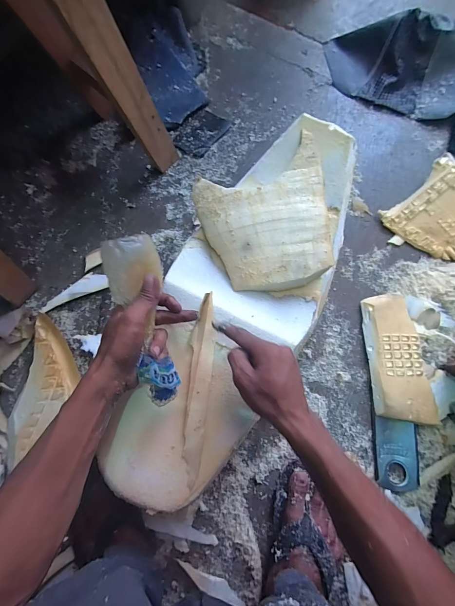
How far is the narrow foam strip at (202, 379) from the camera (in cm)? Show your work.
Edge pixels: (207, 293), (190, 490)
Physical size ≈ 28.4 cm
Size in the image = √((207 − 190)² + (490 − 293)²) = 198 px
Focal length ≈ 290 px
Depth = focal length × physical size ÷ size in the image = 290 × 28.4 ÷ 198 = 41.6 cm
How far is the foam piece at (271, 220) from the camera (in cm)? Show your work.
Edge pixels: (202, 178), (255, 291)
Physical size ≈ 20.2 cm
Size in the image = √((255 − 202)² + (291 − 178)²) = 125 px
Depth = focal length × physical size ÷ size in the image = 290 × 20.2 ÷ 125 = 46.9 cm
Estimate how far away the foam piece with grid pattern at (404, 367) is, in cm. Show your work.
Edge pixels: (383, 294), (409, 421)
Physical size ≈ 24.6 cm
Size in the image = √((409 − 383)² + (421 − 294)²) = 130 px
Depth = focal length × physical size ÷ size in the image = 290 × 24.6 ÷ 130 = 54.9 cm
